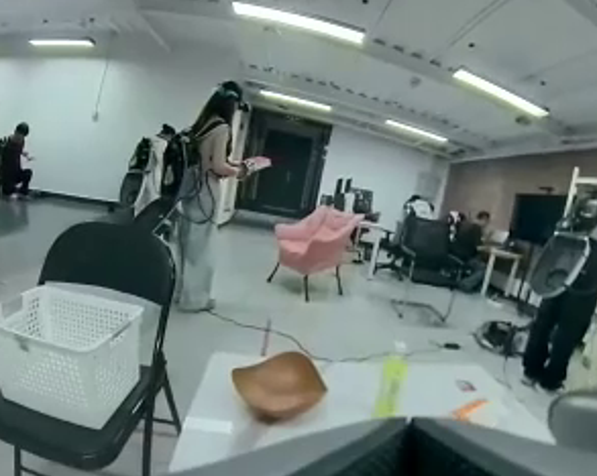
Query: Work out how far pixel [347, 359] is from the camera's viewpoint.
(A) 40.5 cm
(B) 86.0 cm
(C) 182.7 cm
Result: (C) 182.7 cm
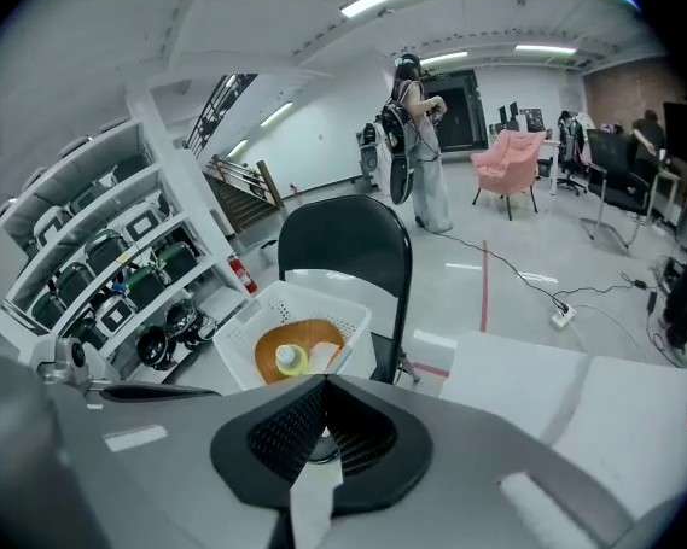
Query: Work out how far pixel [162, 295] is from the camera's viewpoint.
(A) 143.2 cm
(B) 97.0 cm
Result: (B) 97.0 cm
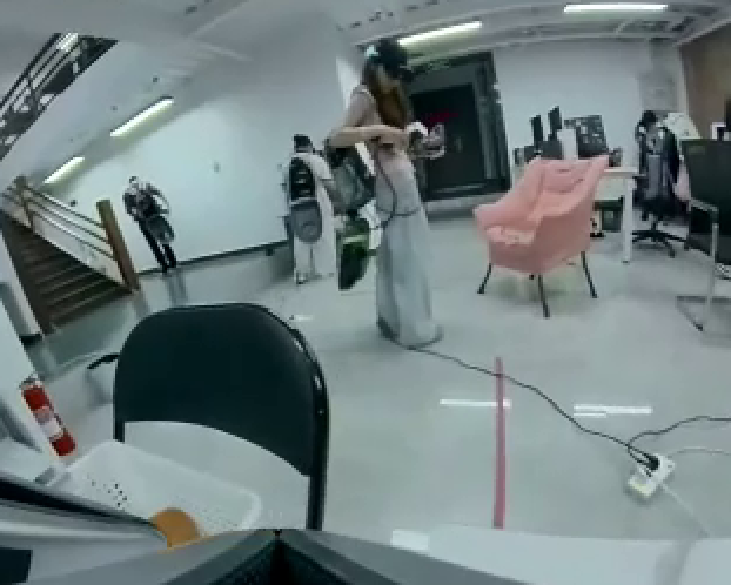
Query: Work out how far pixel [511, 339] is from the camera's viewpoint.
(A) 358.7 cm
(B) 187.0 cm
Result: (B) 187.0 cm
